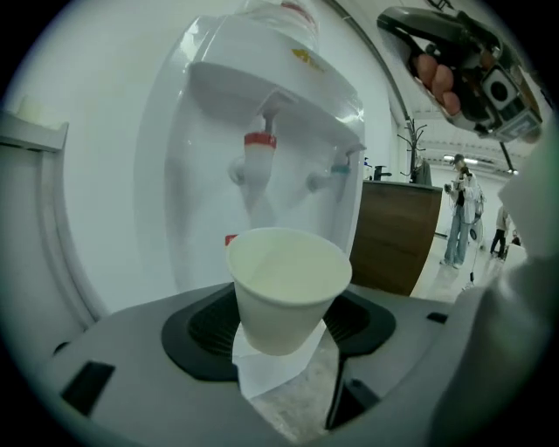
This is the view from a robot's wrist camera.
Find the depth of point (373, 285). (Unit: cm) about 61.8 cm
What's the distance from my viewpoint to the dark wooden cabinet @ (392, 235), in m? about 0.536 m
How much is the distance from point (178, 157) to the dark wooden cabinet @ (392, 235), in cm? about 79.3 cm
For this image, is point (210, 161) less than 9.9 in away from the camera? yes
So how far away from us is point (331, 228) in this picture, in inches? about 9.0 in
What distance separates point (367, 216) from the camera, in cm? about 61.4 cm
